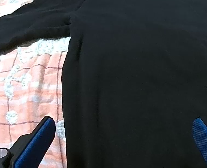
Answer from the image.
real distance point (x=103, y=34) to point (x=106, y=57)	4.3cm
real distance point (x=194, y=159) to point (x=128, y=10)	24.7cm
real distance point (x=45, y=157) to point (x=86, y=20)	20.2cm
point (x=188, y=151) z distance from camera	14.8cm
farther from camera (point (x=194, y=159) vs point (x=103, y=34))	Point (x=103, y=34)
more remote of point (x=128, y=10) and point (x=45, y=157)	Point (x=128, y=10)
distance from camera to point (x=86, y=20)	24.8cm
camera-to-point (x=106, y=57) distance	21.0cm
